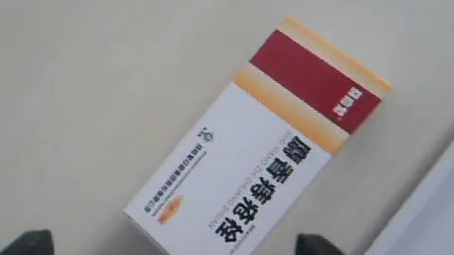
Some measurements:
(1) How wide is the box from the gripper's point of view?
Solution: 5.9 cm
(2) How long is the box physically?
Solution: 12.3 cm
